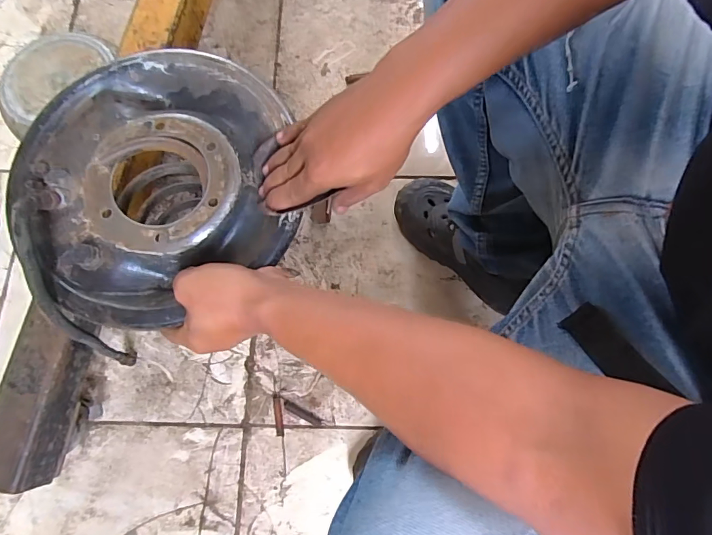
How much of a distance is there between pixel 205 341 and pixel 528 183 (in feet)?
1.079

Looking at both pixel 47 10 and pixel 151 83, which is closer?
pixel 151 83

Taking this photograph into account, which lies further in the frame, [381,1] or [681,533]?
[381,1]

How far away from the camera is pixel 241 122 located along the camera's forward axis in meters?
0.417

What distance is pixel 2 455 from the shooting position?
448 millimetres

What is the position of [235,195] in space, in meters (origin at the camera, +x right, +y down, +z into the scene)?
(-0.112, -0.067, 0.392)

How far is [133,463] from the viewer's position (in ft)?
1.962

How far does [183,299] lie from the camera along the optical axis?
328 mm

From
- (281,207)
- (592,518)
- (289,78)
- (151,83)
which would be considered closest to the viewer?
(592,518)

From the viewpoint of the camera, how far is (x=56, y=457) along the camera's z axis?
0.488 meters

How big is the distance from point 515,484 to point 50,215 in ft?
1.387

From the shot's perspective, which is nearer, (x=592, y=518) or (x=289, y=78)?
(x=592, y=518)

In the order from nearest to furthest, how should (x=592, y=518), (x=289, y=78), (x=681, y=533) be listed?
(x=681, y=533) → (x=592, y=518) → (x=289, y=78)

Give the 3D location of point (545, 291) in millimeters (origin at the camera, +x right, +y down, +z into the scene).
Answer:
(151, 19, 342)

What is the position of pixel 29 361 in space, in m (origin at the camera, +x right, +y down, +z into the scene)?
(-0.370, 0.106, 0.476)

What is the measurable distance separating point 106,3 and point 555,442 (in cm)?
103.1

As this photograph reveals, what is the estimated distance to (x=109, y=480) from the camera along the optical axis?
592mm

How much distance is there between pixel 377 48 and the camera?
2.626 feet

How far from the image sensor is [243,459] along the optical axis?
1.984ft

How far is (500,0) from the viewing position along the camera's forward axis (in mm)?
258

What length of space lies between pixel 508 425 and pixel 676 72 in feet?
1.070

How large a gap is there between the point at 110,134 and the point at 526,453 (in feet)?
1.414

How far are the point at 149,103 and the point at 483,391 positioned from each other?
16.13 inches
